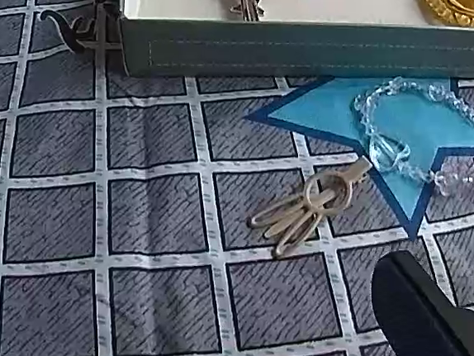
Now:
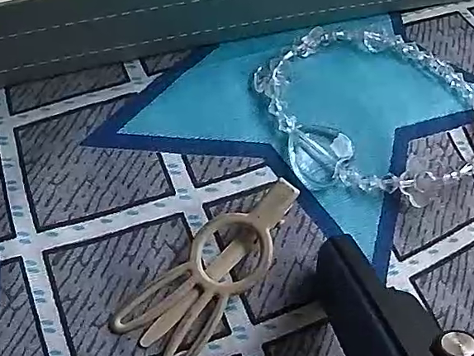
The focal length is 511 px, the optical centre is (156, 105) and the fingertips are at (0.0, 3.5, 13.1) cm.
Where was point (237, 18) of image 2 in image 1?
[350, 61]
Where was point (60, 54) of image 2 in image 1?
[236, 61]
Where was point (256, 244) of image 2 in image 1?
[342, 192]
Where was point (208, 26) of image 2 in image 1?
[331, 62]
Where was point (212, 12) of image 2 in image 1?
[335, 54]
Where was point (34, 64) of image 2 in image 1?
[219, 64]
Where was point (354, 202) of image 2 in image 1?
[405, 183]
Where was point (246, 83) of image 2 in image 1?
[349, 103]
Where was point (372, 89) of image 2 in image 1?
[428, 122]
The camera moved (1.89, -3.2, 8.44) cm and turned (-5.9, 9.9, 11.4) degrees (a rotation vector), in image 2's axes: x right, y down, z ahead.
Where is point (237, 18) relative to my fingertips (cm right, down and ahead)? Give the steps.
Same point in image 1: (350, 61)
Lens distortion: too large to triangulate
Depth by eye ≈ 15.1 cm
Right of the camera = (x − centre x) × depth ÷ focal length = (237 − 156) × 15.1 ÷ 511 = 2.4 cm
Down from the camera = (y − centre y) × depth ÷ focal length = (18 − 105) × 15.1 ÷ 511 = -2.6 cm
From the fingertips = (right, down, depth) − fingertips = (2.4, -2.6, 15.1) − (0.0, 3.5, 13.1) = (2.4, -6.1, 2.0) cm
If I closed now, would that point be between the fingertips? no
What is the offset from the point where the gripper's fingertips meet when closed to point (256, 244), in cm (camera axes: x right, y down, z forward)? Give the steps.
Same point in image 1: (342, 192)
Lens distortion: large, but it mostly cancels out here
With the camera's turn undone = (342, 192) rotated by (5.9, -9.9, -11.4) degrees = (254, 108)
Disparity in y = 108 − 244 = -136 px
Pixels from centre = 108 − 105 = 3 px
Depth = (focal length × move down − pixels from centre × move ahead) ÷ disparity = (511 × (-3.2) − 3 × 8.44) ÷ (-136) = (-1635.2 − 25.32) ÷ (-136) = -1660.52 ÷ (-136) = 12.2 cm
Right of the camera ≈ 2.5 cm
Down from the camera ≈ 3.5 cm
From the fingertips = (right, down, depth) − fingertips = (2.5, 3.5, 12.2) − (0.0, 3.5, 13.1) = (2.5, 0.0, -0.9) cm
If I closed now, would that point be between the fingertips? maybe
